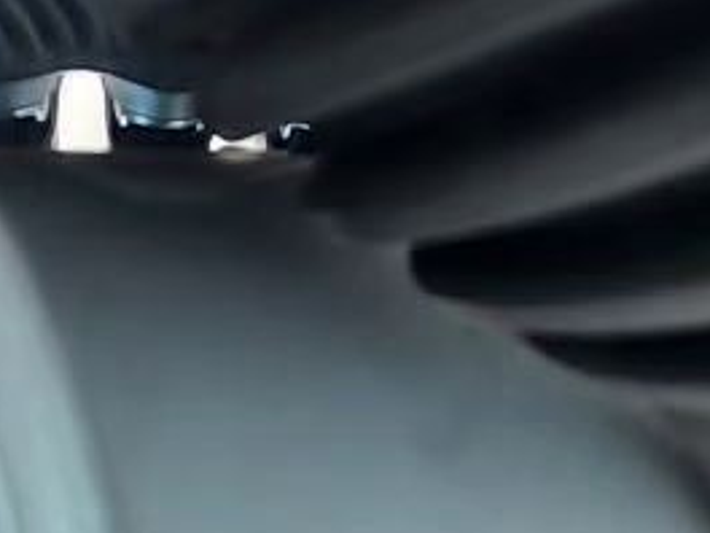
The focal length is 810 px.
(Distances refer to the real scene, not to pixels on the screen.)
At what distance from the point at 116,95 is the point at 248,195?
31 millimetres

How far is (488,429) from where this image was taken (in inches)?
2.87

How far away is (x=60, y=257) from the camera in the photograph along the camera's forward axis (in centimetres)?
6.5

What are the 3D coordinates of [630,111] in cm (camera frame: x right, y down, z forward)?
(1.7, -1.0, 5.9)

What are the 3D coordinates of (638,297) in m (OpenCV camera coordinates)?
(0.020, 0.002, 0.065)

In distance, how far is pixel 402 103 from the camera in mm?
65

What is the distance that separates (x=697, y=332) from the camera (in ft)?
0.221

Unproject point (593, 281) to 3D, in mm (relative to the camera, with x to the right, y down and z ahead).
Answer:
(17, 1, 66)

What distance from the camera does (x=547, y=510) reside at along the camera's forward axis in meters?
0.073

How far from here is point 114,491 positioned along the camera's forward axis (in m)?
0.057

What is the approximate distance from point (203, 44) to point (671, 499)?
58 mm

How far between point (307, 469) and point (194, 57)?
3.7cm

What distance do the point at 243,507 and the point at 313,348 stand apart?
15 millimetres

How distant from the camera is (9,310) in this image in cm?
6.4

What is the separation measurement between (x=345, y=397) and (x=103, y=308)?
2.1 cm

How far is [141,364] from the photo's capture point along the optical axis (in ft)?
0.202

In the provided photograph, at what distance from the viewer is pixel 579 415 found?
3.07 inches
